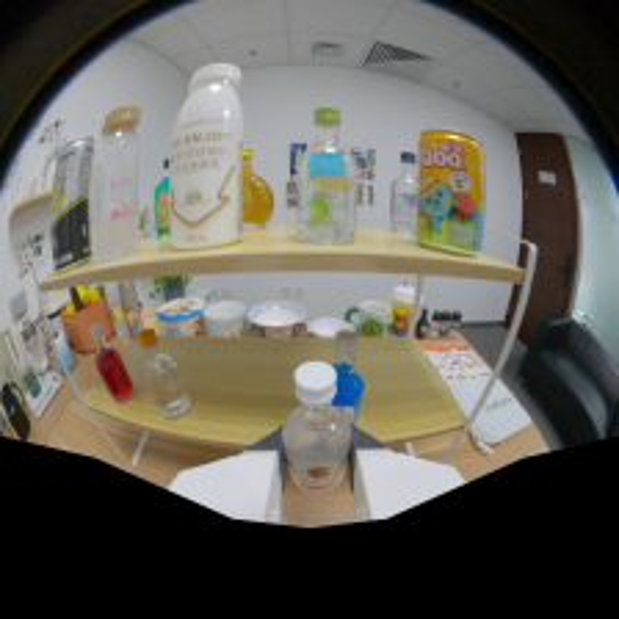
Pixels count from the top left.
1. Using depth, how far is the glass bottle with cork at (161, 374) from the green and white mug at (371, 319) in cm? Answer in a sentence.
It comes to 53.1cm.
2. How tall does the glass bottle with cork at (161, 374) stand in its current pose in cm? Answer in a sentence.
Its top is 9.6cm up.
